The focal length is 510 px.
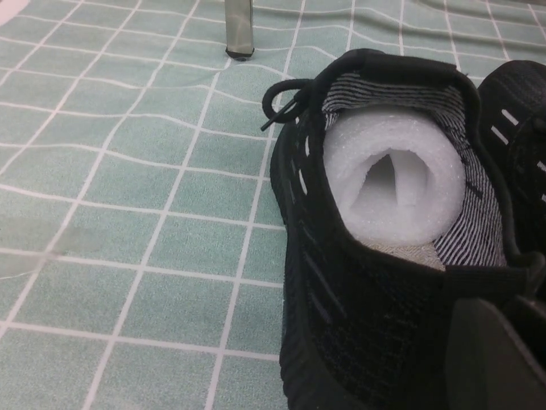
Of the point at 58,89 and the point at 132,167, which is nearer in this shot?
the point at 132,167

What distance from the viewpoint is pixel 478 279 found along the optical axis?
0.434 feet

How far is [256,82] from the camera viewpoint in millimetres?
388

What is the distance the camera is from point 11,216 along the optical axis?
0.930ft

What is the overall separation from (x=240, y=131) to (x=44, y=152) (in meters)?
0.12

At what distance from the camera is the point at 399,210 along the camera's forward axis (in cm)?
25.1

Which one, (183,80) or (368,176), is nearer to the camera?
(368,176)

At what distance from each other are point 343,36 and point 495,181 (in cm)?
28.3

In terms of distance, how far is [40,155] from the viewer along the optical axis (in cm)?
31.9

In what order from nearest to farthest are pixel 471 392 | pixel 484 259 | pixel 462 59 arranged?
pixel 471 392, pixel 484 259, pixel 462 59

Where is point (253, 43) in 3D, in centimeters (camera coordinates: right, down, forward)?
(-1.6, -13.4, 42.9)

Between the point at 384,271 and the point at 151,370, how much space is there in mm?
123

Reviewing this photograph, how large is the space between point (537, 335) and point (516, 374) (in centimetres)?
1.5

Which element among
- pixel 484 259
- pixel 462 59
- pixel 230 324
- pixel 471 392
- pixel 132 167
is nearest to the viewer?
pixel 471 392

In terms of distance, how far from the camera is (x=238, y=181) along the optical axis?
0.31m

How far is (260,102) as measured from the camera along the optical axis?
37.1 centimetres

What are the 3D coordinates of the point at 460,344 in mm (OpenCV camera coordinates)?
(40, 30, 109)

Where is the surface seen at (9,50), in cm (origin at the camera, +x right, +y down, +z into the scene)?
(-19.8, -11.6, 40.2)

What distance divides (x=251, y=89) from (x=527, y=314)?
0.31 metres

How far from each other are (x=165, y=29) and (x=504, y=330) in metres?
0.41

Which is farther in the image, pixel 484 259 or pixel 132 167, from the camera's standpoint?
pixel 132 167

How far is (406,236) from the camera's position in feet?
0.82

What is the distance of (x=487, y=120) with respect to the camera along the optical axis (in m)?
0.31
